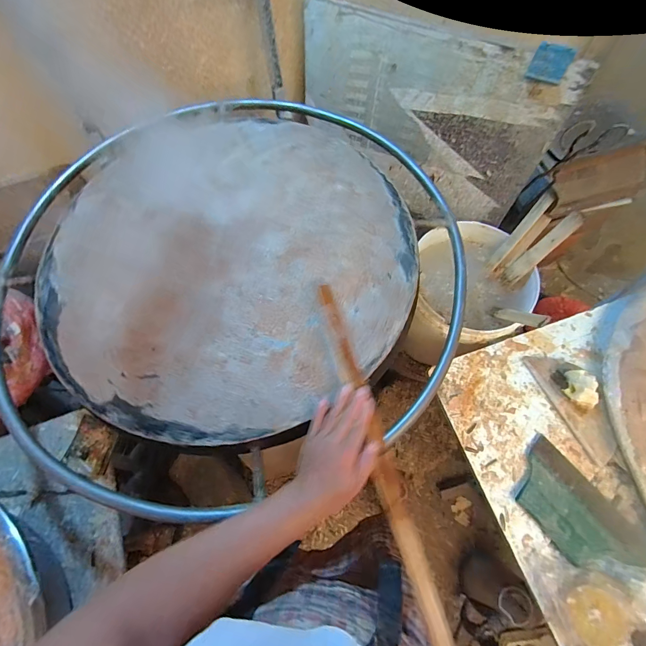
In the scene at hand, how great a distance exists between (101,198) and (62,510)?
0.584 meters

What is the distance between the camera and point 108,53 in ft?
2.354

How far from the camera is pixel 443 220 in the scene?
0.646m

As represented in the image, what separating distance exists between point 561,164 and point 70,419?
4.275ft

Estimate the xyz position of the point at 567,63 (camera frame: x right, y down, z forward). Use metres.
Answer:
(0.459, -0.487, 0.645)

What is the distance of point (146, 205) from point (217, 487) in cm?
88.8

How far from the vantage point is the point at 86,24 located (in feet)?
2.215

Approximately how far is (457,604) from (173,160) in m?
1.438

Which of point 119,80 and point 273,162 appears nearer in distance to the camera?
point 273,162

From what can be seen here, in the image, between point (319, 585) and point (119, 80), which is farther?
point (119, 80)

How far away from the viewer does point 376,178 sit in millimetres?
649

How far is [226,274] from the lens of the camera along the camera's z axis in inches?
22.36

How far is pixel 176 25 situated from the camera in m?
0.720

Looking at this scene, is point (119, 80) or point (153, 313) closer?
point (153, 313)

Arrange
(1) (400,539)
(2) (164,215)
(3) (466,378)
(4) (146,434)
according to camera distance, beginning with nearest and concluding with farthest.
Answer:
(1) (400,539) → (4) (146,434) → (2) (164,215) → (3) (466,378)

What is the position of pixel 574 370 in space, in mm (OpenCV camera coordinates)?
(477, 90, 652)

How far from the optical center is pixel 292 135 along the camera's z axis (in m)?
0.698

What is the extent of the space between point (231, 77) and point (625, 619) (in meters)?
1.255

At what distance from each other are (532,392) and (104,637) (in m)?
0.718

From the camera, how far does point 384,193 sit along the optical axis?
635mm

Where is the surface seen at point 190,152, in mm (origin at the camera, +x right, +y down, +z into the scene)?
(-252, -324, 650)

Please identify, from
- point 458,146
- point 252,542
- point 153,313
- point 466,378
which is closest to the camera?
point 252,542

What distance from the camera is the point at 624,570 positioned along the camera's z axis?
54.1 centimetres
